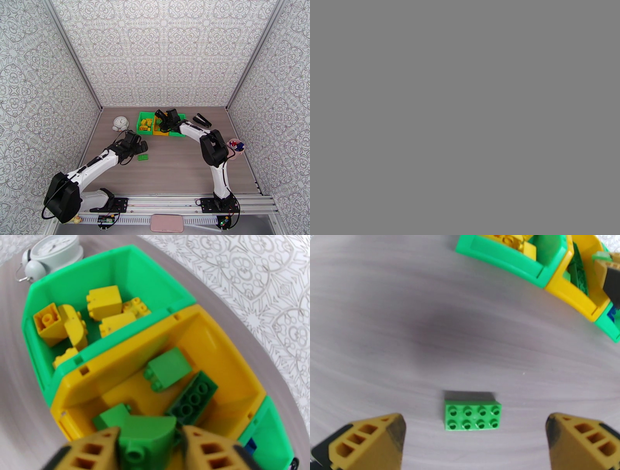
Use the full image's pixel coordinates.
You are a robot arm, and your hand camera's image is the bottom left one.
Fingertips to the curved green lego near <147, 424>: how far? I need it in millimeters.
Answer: roughly 9 millimeters
